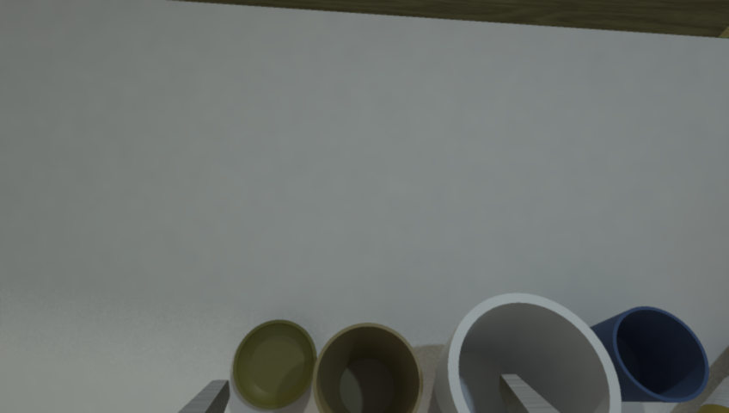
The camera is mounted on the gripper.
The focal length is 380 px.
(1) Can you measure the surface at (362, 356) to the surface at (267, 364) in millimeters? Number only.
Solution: 68
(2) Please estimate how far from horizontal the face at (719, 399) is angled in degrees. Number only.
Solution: 81
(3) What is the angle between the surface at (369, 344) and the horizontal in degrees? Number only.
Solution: 83
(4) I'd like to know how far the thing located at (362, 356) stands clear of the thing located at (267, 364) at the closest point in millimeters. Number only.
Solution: 16
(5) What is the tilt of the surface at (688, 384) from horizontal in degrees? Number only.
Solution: 89
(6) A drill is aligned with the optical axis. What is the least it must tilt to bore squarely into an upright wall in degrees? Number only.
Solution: 62
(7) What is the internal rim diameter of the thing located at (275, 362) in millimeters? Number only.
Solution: 53
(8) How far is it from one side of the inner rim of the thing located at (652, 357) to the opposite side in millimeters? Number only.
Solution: 48
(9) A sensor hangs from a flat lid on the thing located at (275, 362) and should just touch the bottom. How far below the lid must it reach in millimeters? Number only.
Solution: 8
